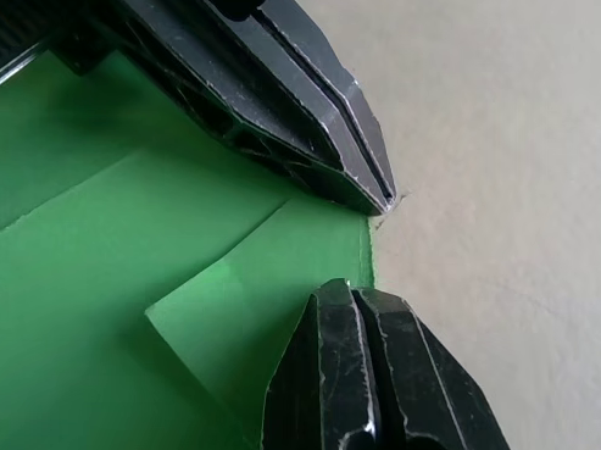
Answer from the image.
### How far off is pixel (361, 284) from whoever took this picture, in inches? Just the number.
4.2

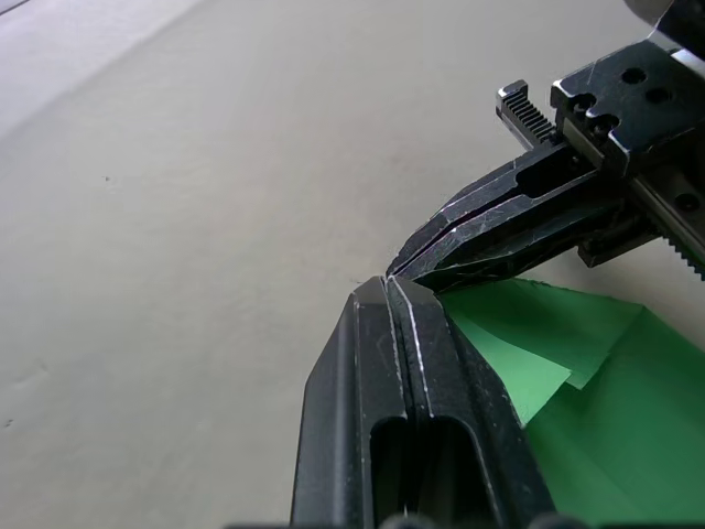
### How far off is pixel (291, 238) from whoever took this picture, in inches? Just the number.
6.3

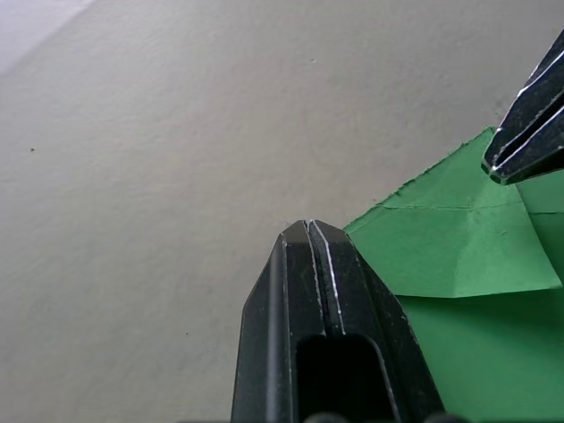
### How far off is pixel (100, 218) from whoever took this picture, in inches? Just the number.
4.4

